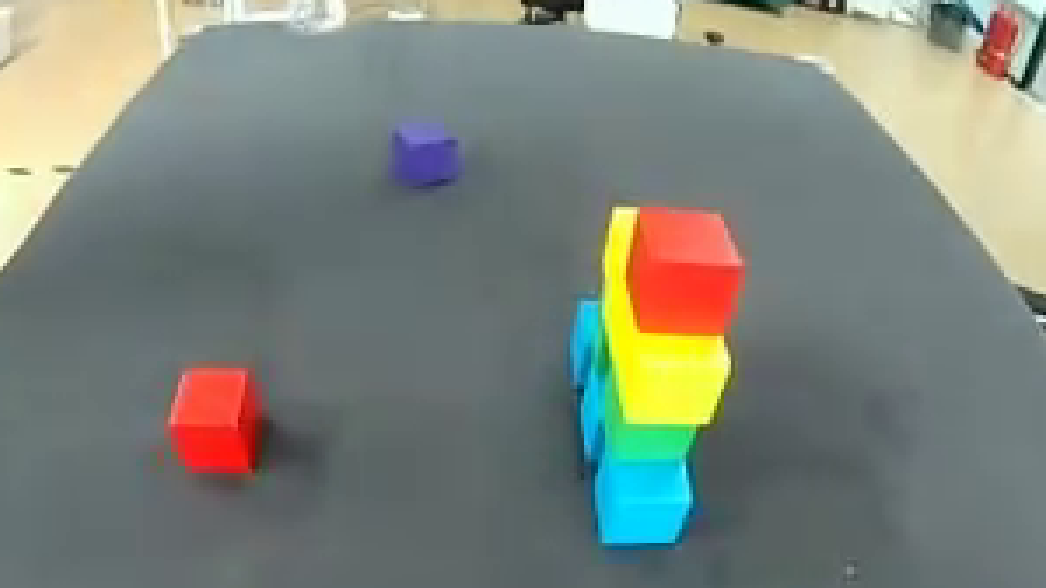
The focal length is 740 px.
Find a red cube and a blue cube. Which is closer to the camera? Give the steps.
Red cube: pixel (690, 267), depth ≈ 22.4 cm
Blue cube: pixel (641, 502), depth ≈ 26.9 cm
Depths: 22.4 < 26.9
Closer to the camera: red cube
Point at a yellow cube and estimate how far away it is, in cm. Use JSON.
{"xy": [673, 379], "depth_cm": 23.9}
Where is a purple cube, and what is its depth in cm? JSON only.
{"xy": [425, 152], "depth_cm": 44.4}
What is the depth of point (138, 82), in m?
2.224
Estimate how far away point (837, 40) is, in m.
3.432
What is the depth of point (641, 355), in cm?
23.8
